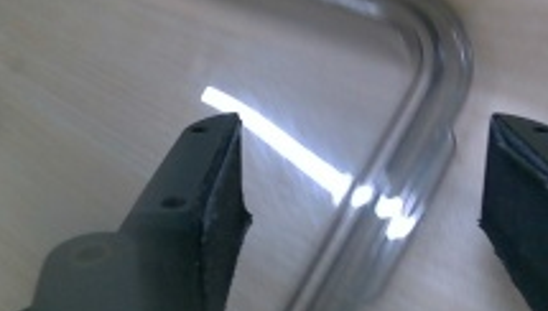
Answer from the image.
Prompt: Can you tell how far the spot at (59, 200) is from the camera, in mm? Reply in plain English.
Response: Roughly 165 millimetres from the viewpoint.

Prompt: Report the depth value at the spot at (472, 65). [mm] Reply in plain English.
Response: 136 millimetres.

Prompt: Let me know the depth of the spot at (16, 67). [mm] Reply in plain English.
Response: About 197 millimetres from the camera.

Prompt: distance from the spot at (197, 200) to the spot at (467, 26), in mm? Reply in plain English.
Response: Just about 98 millimetres.

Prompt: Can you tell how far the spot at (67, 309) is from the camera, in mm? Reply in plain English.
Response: Maybe 60 millimetres.

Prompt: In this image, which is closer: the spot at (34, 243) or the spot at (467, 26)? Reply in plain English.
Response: The spot at (467, 26), by the look of it.

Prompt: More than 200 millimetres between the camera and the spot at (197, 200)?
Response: no

